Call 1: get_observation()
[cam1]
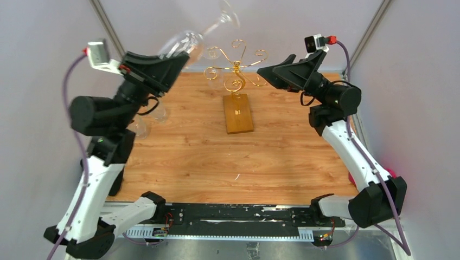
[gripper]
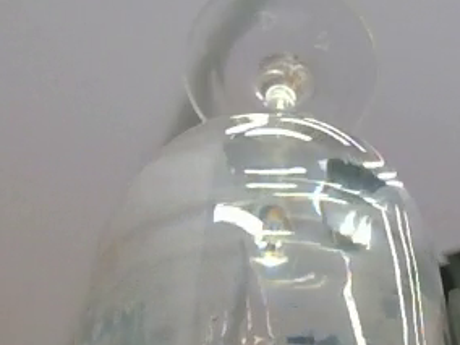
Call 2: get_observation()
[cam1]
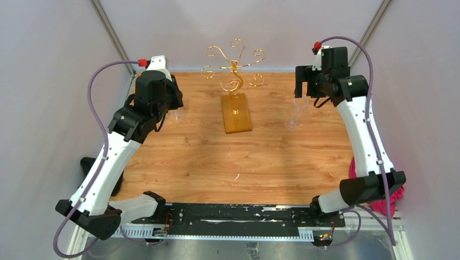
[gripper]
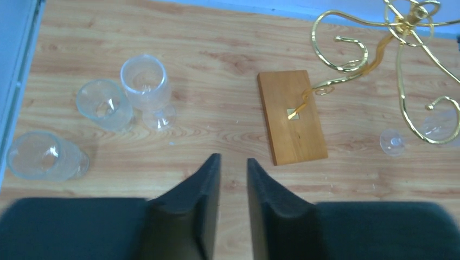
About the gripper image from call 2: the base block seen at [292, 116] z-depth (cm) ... 51.2
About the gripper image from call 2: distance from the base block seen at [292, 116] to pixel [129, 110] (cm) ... 32.8
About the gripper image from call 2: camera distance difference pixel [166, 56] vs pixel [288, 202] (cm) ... 44.3
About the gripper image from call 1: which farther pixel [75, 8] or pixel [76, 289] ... pixel [76, 289]
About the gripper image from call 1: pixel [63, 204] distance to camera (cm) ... 93.3
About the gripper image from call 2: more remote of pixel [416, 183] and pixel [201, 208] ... pixel [416, 183]
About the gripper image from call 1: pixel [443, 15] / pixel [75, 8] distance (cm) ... 43.2
